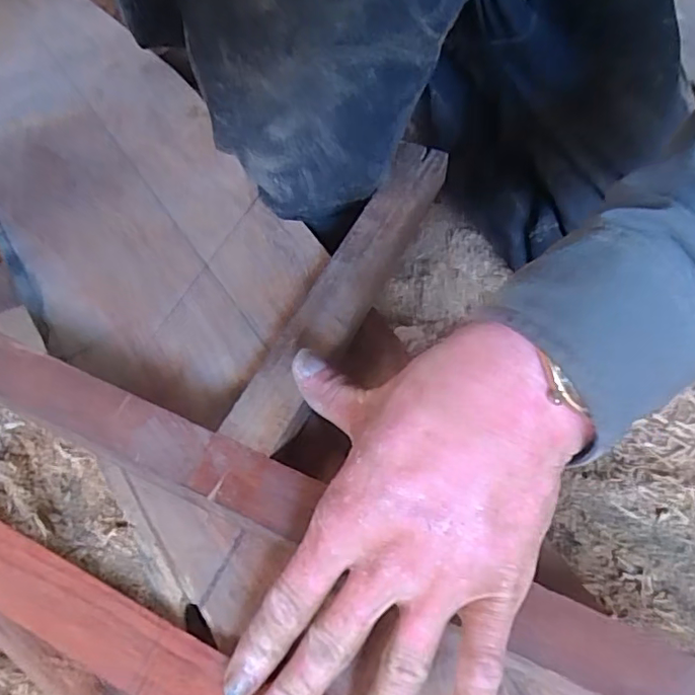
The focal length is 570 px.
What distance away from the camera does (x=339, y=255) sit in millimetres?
345

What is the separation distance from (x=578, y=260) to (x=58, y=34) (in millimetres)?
551

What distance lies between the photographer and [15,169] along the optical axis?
0.428m

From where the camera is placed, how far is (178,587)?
26.7cm

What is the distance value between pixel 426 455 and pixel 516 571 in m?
0.057

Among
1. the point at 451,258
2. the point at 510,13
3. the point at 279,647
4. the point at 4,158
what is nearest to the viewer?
the point at 279,647

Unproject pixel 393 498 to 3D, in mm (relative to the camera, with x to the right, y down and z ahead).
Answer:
(17, 54, 204)

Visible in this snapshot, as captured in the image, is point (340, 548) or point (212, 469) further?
point (212, 469)

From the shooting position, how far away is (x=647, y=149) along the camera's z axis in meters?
0.452

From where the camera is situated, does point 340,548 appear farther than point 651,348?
Yes

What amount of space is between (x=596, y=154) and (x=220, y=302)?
0.304m

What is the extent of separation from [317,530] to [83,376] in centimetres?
16.2

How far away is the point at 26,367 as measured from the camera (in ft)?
0.996

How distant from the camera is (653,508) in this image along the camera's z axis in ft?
1.411

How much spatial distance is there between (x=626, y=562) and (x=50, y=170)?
20.13 inches

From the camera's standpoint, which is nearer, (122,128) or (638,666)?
(638,666)

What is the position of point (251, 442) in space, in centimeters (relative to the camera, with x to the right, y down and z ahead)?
(-4.7, 4.7, 28.0)

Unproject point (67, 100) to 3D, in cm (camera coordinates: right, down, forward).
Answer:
(-23.8, -20.9, 48.2)

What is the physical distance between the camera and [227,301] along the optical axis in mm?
360

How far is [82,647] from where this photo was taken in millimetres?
250

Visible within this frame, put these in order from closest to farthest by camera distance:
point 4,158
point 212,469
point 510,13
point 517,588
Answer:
point 517,588
point 212,469
point 510,13
point 4,158

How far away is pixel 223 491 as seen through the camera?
0.873ft

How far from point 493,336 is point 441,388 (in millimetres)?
26
